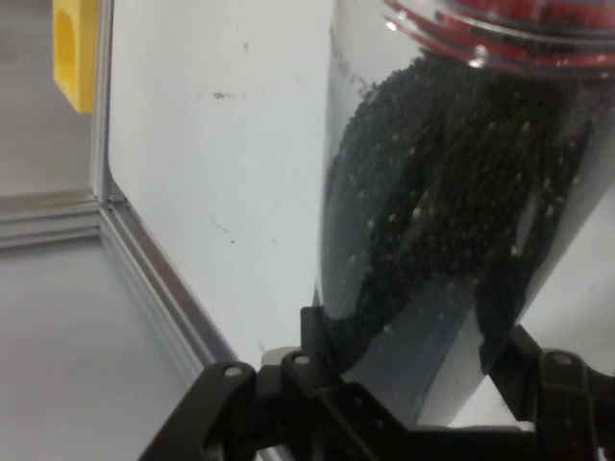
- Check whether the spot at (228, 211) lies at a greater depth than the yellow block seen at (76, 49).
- nope
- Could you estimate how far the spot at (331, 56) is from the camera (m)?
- about 0.365 m
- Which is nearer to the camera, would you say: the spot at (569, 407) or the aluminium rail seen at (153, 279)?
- the spot at (569, 407)
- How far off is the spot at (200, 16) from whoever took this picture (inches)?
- about 20.1 in
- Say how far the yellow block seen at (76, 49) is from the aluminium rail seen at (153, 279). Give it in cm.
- about 35.2 cm
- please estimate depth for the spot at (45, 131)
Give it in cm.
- about 116.9 cm
